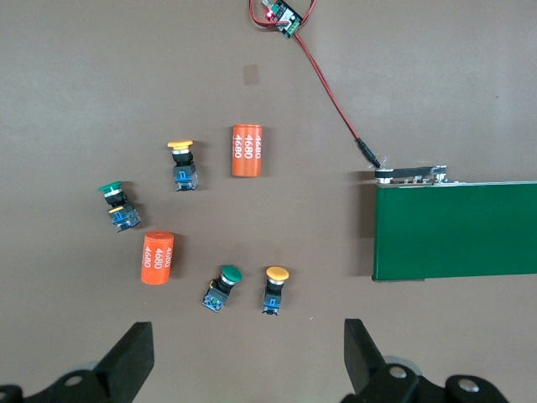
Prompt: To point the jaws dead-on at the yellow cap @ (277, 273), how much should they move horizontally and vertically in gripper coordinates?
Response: 2.0cm right, 8.6cm down

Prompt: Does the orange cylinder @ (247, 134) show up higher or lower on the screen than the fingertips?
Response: Higher

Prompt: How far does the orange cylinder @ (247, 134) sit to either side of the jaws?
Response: 2.6cm left

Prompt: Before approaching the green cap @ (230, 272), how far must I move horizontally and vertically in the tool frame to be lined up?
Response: 6.0cm left, 8.6cm down

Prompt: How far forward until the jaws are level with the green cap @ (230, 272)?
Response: About 38.3cm

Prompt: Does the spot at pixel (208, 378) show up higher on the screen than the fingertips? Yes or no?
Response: No

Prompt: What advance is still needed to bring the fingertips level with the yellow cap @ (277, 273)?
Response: About 38.0cm

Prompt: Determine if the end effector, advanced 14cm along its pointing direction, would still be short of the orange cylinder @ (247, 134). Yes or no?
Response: Yes

